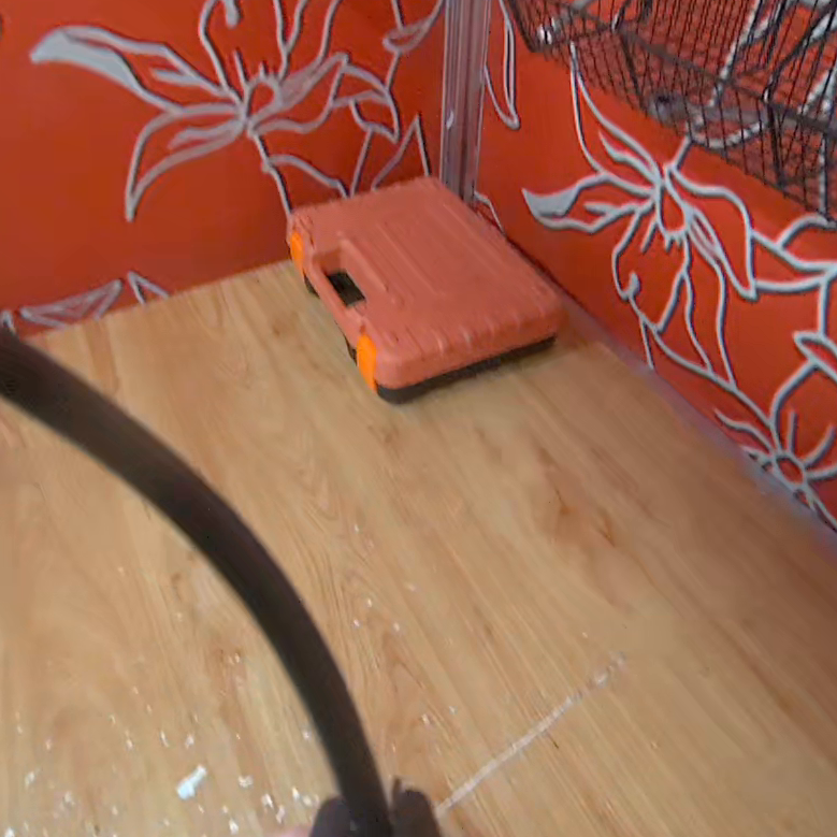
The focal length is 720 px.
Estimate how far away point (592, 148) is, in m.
0.701
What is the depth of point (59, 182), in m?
0.714
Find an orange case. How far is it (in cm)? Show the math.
Position in the image: (436, 302)
Edges: (329, 312), (509, 245)
Apparent span = √((509 - 329)² + (312 - 245)²) = 192 px
Physical span ≈ 19.5 cm
Depth = focal length · physical span / apparent span = 720 · 19.5 / 192 = 73.1 cm
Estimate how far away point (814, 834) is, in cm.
41.2
